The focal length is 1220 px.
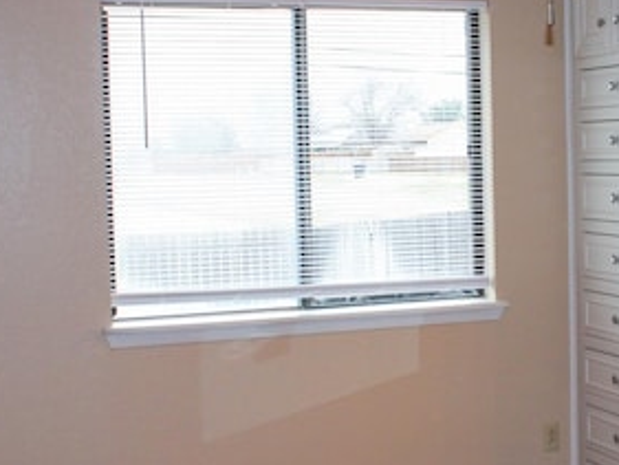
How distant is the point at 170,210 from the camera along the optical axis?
4491mm

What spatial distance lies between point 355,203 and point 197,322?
758 millimetres

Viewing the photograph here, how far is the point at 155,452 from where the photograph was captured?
446cm

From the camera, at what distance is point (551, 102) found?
15.8ft

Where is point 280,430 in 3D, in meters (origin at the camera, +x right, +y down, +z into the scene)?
(-0.10, 0.74, 4.58)

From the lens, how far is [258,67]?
455 centimetres

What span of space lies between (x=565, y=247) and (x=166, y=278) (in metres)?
1.59

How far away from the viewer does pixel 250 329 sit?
4.51 m

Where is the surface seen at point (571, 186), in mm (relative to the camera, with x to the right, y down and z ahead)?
(1052, -186, 4843)

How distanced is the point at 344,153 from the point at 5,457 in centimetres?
162

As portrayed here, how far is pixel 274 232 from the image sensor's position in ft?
15.1

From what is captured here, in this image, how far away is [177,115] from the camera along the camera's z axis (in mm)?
4484

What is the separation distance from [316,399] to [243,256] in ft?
1.97

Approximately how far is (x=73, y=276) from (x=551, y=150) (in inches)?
74.8

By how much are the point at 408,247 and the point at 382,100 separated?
58cm

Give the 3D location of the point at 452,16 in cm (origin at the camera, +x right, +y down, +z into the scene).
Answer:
(56, -85, 476)

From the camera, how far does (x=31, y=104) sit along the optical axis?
4.30 meters

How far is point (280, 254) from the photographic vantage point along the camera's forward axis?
4.61 meters
